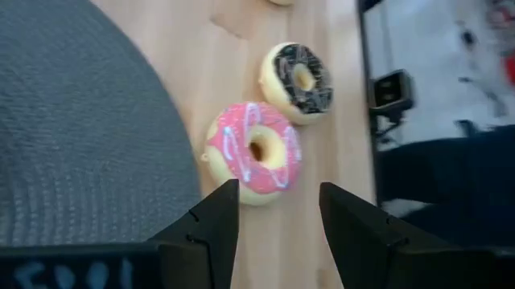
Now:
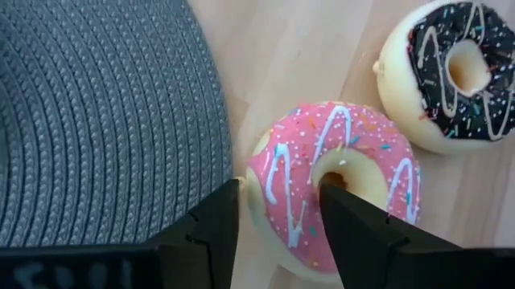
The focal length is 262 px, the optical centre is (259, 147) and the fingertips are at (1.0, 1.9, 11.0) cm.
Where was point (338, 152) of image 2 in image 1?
[256, 127]
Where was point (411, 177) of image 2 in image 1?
[293, 134]
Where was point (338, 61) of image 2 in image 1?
[236, 78]
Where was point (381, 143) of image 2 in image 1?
[274, 119]
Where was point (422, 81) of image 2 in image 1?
[285, 85]
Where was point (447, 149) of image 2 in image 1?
[303, 120]
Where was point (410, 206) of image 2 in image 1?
[296, 150]
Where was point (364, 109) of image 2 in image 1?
[262, 103]
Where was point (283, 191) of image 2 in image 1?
[234, 152]
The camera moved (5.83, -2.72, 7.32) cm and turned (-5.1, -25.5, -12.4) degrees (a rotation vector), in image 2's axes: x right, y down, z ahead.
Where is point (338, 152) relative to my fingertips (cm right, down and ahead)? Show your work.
Match in image 1: (256, 127)
Lens distortion: small
With the camera's turn undone = (256, 127) rotated by (5.1, 25.5, 12.4) degrees = (388, 113)
Parallax in x = 388 - 338 = 50 px
Pixels from centre = 388 - 259 = 129 px
Depth = (focal length * move right - pixels from centre * move ahead) / parallax = (262 * 5.83 - 129 * 7.32) / 50 = (1527.46 - 944.28) / 50 = 583.18 / 50 = 11.7 cm
Right of the camera = (x - centre x) * depth / focal length = (338 - 259) * 11.7 / 262 = 3.5 cm
Down from the camera = (y - centre y) * depth / focal length = (152 - 147) * 11.7 / 262 = 0.2 cm
From the fingertips = (right, down, depth) - fingertips = (3.5, 0.2, 11.7) - (1.0, 1.9, 11.0) = (2.5, -1.7, 0.7) cm
Would the fingertips close on that exact spot? maybe
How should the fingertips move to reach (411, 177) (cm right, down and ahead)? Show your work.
Match in image 1: (293, 134)
Lens distortion: small
With the camera's turn undone = (293, 134) rotated by (5.1, 25.5, 12.4) degrees = (434, 129)
Parallax in y = 129 - 177 = -48 px
Pixels from centre = 129 - 147 = -18 px
Depth = (focal length * move down - pixels from centre * move ahead) / parallax = (262 * (-2.72) - (-18) * 7.32) / (-48) = (-712.64 - (-131.76)) / (-48) = -580.88 / (-48) = 12.1 cm
Right of the camera = (x - centre x) * depth / focal length = (411 - 259) * 12.1 / 262 = 7.0 cm
Down from the camera = (y - centre y) * depth / focal length = (177 - 147) * 12.1 / 262 = 1.4 cm
From the fingertips = (right, down, depth) - fingertips = (7.0, 1.4, 12.1) - (1.0, 1.9, 11.0) = (6.0, -0.5, 1.1) cm
Would the fingertips close on that exact spot? no
